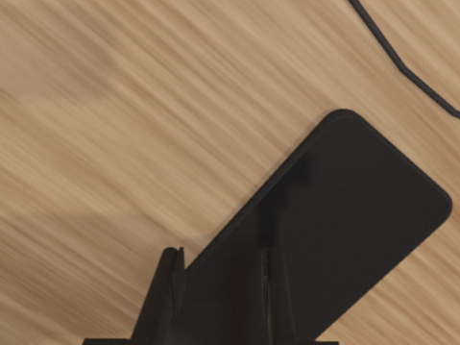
- Give me the in-plane correction for aiming the gripper at the phone @ (323,232).
- 4.2 centimeters right and 0.7 centimeters up.
- Tell me which way, left or right, the TCP should go for the surface at (432,333).
- Right.
- the surface at (2,259) less than 20 centimeters from the end effector fingertips
Write 1 for yes and 0 for no.
- 1
- Lateral shift needed to align the end effector with the surface at (446,83)?
- 8.9 centimeters right.
- Looking down the gripper's axis, how far ahead of the tips is the phone @ (323,232)?
- About 1.6 centimeters.
